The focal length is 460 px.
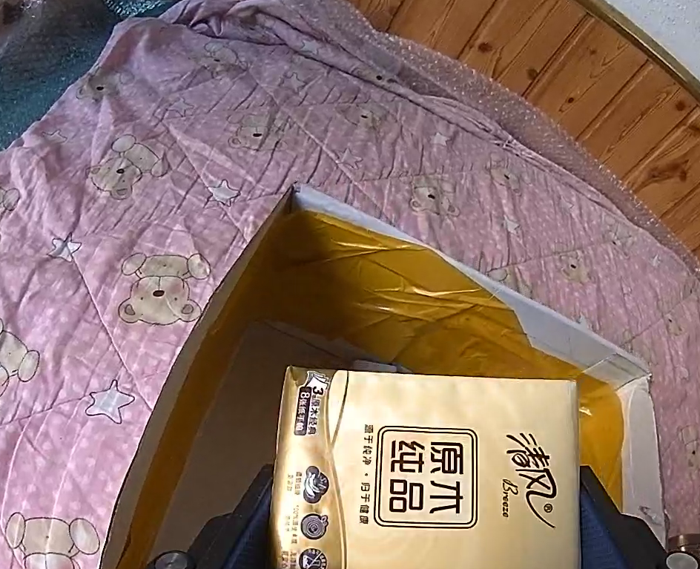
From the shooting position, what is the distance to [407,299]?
0.772 feet

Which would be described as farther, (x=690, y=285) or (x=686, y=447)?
(x=690, y=285)

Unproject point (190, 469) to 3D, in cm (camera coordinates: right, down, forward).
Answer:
(-9.1, 9.7, 22.5)

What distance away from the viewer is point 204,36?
45.3 centimetres

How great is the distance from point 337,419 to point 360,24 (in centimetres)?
47.7

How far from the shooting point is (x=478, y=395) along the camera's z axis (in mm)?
99

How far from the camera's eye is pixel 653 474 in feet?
0.584

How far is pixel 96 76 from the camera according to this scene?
371mm

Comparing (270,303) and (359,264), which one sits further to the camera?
(270,303)

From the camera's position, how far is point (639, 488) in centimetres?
18.1

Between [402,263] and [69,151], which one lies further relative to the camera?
[69,151]

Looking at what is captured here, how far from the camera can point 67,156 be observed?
316mm

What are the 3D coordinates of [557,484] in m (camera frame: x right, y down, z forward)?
(0.046, 0.044, 0.086)

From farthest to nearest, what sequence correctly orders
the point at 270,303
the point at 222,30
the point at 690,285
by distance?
1. the point at 690,285
2. the point at 222,30
3. the point at 270,303

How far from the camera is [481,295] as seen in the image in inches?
8.60

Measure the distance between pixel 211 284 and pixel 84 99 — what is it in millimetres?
248

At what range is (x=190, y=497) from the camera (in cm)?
21.7

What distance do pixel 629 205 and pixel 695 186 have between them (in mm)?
110

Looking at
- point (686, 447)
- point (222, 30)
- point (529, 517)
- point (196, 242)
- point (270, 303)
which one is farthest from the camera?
point (222, 30)

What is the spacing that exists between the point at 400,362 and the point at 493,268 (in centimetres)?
17.2

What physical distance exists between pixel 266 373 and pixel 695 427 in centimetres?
46.9

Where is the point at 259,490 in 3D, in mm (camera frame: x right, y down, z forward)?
(-22, 46, 95)

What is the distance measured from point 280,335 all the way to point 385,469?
201mm
